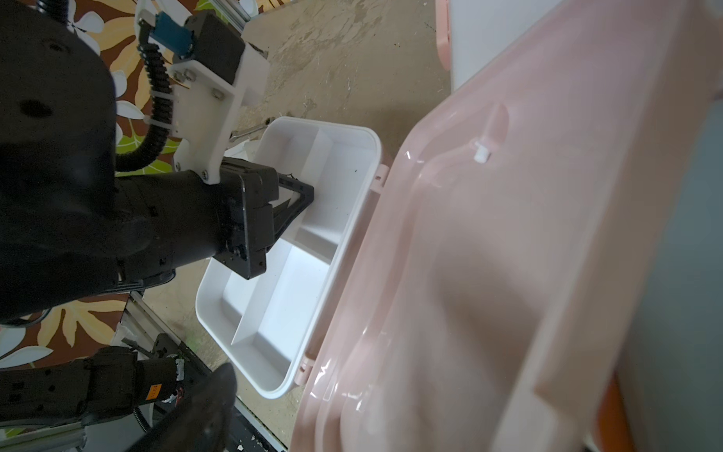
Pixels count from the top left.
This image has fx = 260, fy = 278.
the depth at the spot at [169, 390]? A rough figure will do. The spot at [169, 390] sits about 42 centimeters away.
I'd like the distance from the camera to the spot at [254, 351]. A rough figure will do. 25 centimeters or so.
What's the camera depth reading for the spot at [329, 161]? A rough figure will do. Around 26 centimeters.
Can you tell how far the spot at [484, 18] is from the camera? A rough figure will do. About 16 centimeters.
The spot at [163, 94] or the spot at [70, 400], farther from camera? The spot at [70, 400] is further away.
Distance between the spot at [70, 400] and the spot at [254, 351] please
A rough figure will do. Best guess: 28 centimeters.
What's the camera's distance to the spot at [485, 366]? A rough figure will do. The depth is 12 centimeters.
